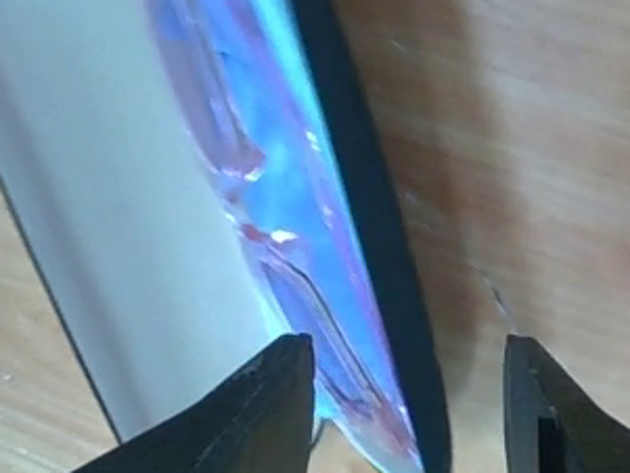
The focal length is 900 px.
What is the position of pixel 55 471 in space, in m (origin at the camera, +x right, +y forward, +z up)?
(-0.096, 0.356, -0.089)

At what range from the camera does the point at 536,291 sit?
9.26 inches

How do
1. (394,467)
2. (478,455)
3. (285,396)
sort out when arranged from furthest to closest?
(478,455), (394,467), (285,396)

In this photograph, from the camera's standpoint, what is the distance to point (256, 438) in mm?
104

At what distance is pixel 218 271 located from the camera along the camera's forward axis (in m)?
0.275

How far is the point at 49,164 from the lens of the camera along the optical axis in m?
0.261

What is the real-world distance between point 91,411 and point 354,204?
0.174 metres

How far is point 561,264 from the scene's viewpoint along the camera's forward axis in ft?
0.751

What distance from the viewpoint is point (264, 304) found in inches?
10.58

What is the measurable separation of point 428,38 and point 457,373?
0.096m

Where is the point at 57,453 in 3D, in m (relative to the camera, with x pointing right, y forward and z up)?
(-0.094, 0.351, -0.081)

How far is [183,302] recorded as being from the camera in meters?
0.280

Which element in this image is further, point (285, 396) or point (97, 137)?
point (97, 137)

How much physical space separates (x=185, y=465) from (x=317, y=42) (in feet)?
0.394

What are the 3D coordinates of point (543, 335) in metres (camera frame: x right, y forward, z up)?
(0.063, 0.240, -0.027)

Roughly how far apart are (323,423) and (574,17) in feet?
0.490

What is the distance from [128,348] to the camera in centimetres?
27.1

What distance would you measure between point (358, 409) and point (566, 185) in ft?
0.254

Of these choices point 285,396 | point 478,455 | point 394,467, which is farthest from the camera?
point 478,455

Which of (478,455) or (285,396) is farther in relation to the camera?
(478,455)

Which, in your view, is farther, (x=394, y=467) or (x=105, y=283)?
(x=105, y=283)

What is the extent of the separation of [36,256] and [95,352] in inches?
1.25

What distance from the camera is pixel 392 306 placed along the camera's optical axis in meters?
0.206
